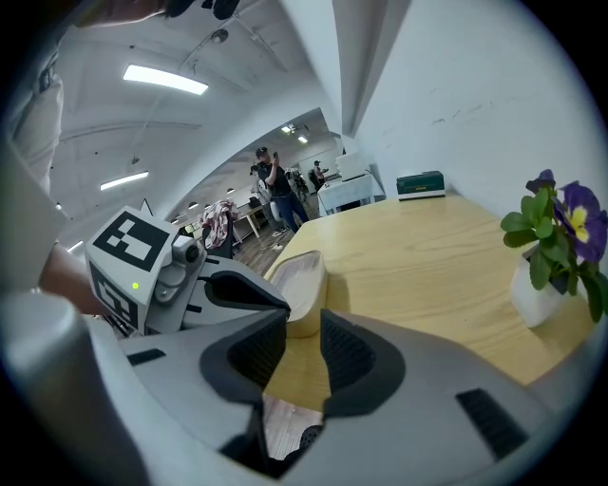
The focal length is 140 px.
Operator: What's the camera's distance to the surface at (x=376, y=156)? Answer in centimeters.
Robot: 119.8
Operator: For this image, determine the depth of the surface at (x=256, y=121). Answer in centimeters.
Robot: 242.4
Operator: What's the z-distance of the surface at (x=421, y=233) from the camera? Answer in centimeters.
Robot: 26.2
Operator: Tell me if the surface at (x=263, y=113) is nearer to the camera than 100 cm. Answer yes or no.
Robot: No.
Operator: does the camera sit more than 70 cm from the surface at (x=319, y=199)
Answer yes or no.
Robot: Yes.
